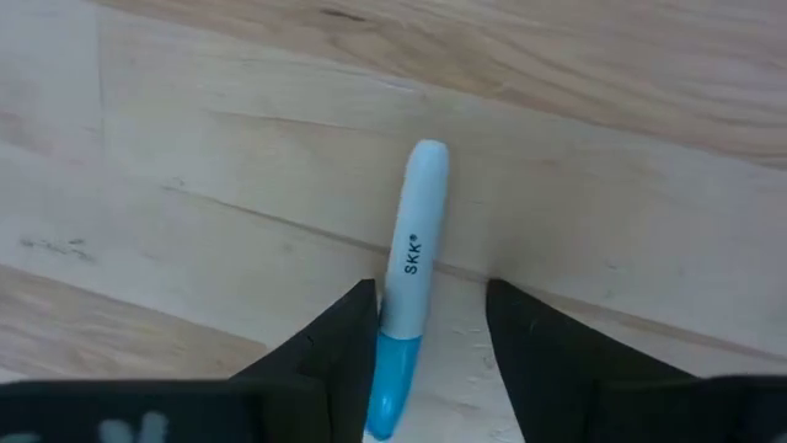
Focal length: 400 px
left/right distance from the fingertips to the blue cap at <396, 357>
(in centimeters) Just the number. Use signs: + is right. -1.0
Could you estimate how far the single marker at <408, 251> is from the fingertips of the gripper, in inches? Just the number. 1.0
